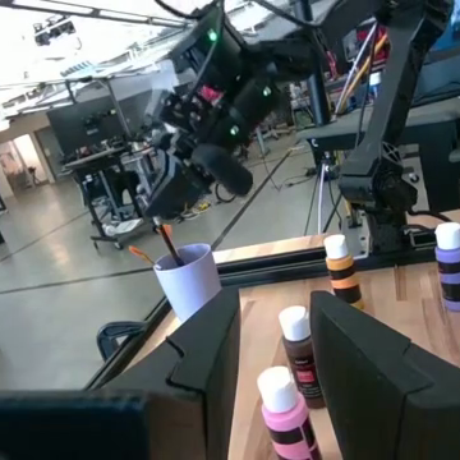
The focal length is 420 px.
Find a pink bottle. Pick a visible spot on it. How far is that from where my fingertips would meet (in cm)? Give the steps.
Where the fingertips would meet: pixel (275, 306), depth ≈ 11.0 cm
Pink bottle: pixel (283, 406), depth ≈ 29.9 cm
Ahead = object depth - fingertip depth = 29.9 - 11.0 = 18.9 cm
Right of the fingertips ≈ 2.3 cm
Down from the fingertips ≈ 10.6 cm
Straight-line distance = sqrt(ahead^2 + right^2 + down^2) = sqrt(18.9^2 + 2.3^2 + 10.6^2) = 21.8 cm
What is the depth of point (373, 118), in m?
0.590
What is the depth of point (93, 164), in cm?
397.0
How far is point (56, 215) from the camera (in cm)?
567.8
